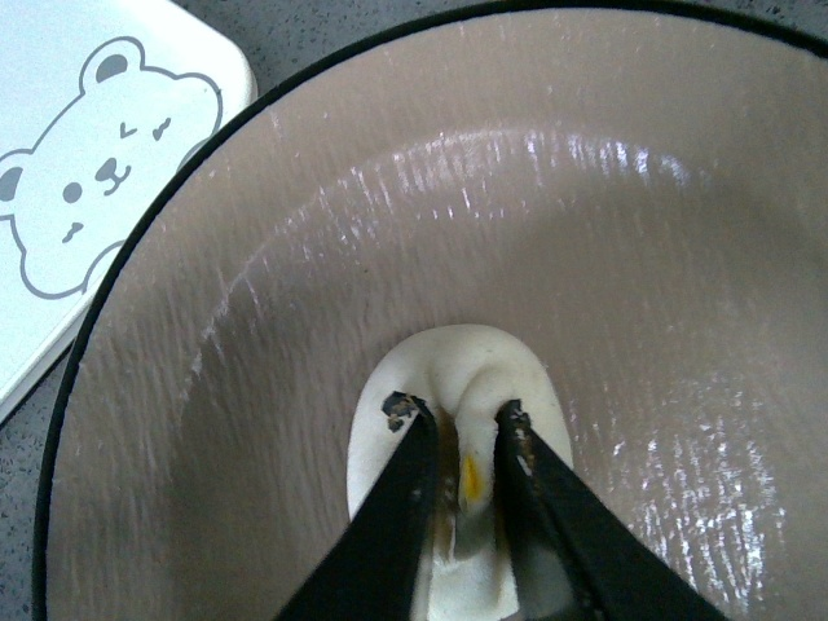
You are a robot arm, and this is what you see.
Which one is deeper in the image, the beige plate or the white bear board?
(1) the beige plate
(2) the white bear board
(2)
